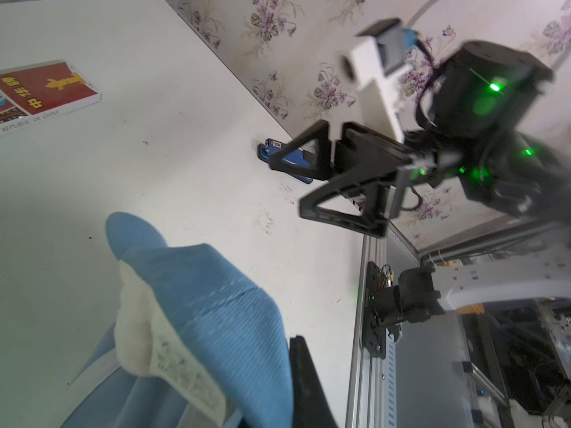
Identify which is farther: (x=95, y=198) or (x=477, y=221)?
(x=477, y=221)

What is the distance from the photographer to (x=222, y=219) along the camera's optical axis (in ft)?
1.260

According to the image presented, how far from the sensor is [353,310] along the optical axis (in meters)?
0.510

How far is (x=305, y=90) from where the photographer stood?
0.625 meters

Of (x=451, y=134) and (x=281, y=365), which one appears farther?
(x=451, y=134)

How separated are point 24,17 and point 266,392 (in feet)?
1.623

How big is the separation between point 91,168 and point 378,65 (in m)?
0.329

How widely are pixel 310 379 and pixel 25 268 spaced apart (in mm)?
294

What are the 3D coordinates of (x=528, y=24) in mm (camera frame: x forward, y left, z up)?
(448, -466, 341)

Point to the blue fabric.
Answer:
(217, 303)

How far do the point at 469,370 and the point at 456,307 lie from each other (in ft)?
1.656

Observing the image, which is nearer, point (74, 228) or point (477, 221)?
point (74, 228)

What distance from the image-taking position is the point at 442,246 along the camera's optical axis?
81.4 centimetres

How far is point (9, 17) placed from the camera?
29.7cm

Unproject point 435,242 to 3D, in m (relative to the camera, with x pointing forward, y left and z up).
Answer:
(0.826, -0.522, -0.092)

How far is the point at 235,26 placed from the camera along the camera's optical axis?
57.4 cm

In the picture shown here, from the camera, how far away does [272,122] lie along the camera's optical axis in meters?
0.582

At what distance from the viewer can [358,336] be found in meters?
0.487
